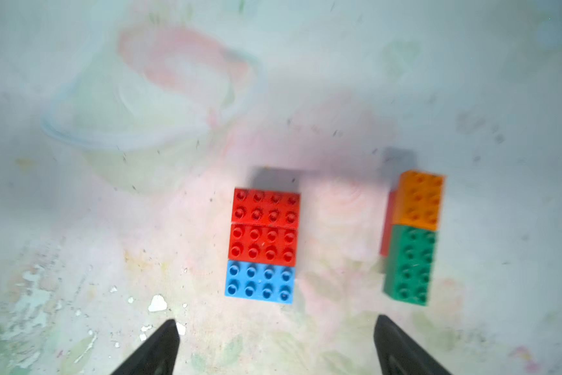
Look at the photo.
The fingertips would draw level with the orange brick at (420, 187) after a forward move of 123 mm.
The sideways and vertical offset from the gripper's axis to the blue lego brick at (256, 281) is 15 mm left and 65 mm down.
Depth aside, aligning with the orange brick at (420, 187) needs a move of 135 mm right and 9 mm up.
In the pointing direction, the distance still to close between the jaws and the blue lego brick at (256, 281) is 88 mm.
